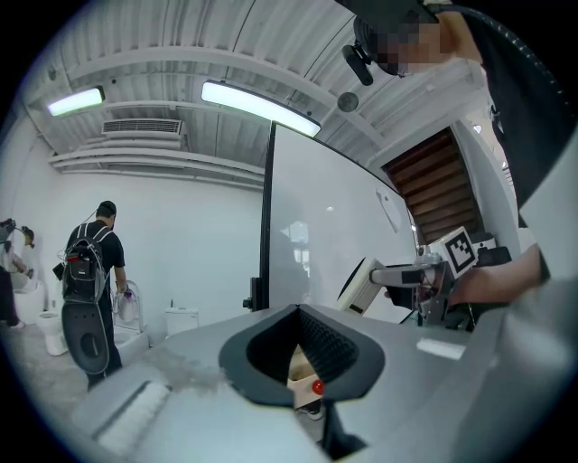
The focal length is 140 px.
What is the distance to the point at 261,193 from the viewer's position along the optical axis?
233.0 centimetres

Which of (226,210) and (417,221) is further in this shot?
(417,221)

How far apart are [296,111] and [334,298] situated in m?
1.511

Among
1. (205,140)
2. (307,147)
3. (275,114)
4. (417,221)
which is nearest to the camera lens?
(307,147)

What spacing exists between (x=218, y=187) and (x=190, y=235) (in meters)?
0.870

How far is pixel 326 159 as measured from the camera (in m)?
0.532

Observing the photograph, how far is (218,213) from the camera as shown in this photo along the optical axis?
190.2cm

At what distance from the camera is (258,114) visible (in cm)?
101.9

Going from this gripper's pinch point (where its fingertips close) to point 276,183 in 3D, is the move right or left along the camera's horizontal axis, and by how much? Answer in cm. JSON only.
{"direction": "left", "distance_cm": 5.2}

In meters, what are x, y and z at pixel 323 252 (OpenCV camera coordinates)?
(0.095, 0.057, 0.400)

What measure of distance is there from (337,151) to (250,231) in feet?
5.787

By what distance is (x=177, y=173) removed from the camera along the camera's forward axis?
1641mm

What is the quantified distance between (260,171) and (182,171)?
49.25 inches

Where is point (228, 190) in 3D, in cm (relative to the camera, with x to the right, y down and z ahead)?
(-104.3, -70.9, 205.1)

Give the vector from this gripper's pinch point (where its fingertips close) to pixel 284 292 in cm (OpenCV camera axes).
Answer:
(-2.5, 8.9, 20.5)

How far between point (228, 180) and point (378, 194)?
2085mm

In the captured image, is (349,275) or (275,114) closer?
(349,275)

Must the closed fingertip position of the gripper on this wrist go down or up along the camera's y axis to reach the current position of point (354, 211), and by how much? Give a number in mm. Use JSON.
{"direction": "up", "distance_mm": 147}

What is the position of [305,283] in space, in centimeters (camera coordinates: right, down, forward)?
(3.6, 13.2, 34.7)

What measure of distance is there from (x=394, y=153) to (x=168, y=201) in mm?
3322

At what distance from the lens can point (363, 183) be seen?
25.18 inches

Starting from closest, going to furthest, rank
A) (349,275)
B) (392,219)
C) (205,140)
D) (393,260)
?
1. (349,275)
2. (393,260)
3. (392,219)
4. (205,140)

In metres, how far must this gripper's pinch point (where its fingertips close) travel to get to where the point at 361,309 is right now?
0.174

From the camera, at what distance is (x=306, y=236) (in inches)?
15.13

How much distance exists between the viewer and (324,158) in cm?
52.5

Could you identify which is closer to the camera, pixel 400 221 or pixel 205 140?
pixel 400 221

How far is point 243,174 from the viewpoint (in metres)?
1.868
